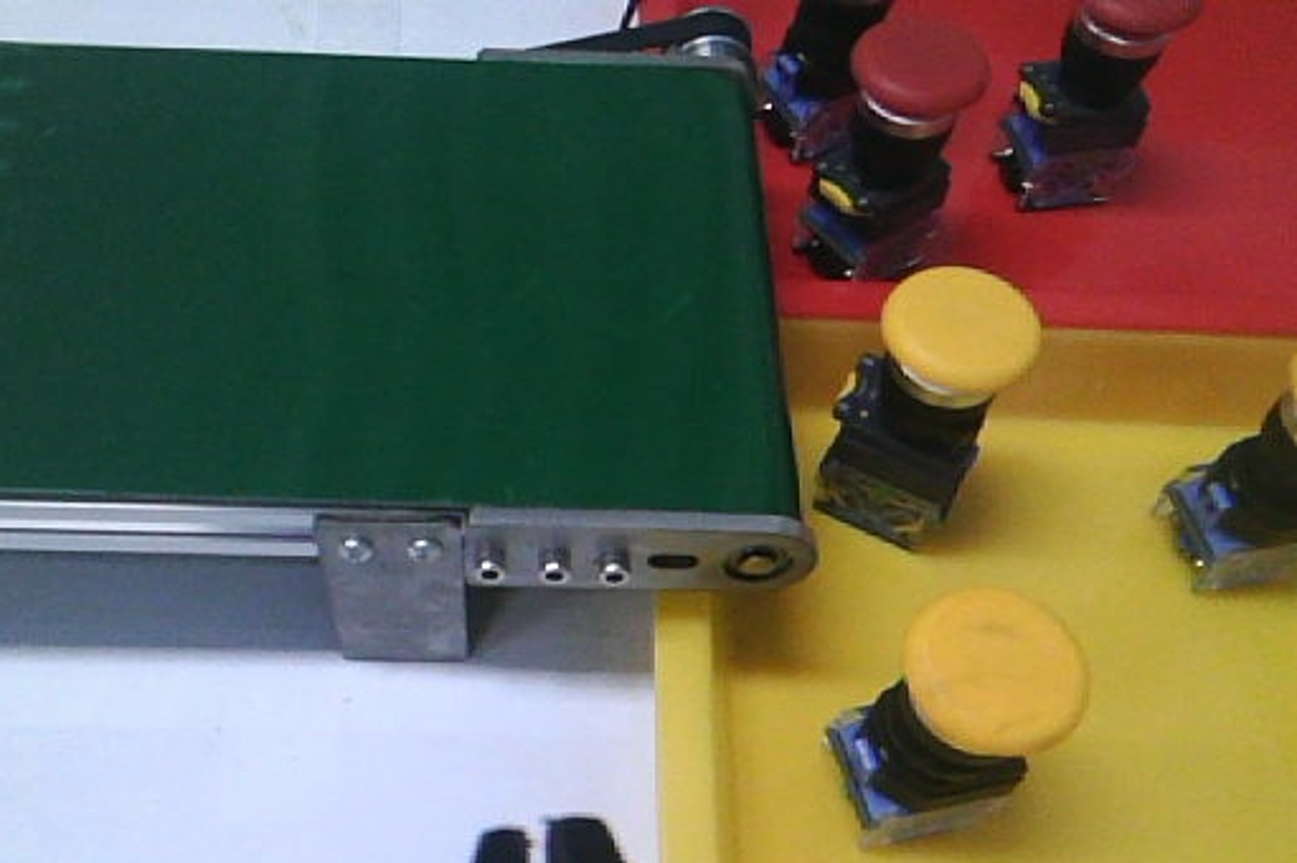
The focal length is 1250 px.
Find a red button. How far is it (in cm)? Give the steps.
Pixel: (927, 69)
Edge pixels: (854, 49), (985, 86)
Size in the image = sqrt((985 - 854)^2 + (86 - 49)^2) = 136 px
Real size: about 3.7 cm
Distance from the camera = focal length * real size / size in the image = 1250 * 3.7 / 136 = 34.0 cm
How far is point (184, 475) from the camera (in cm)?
28.2
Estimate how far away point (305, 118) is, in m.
0.338
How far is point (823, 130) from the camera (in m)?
0.423
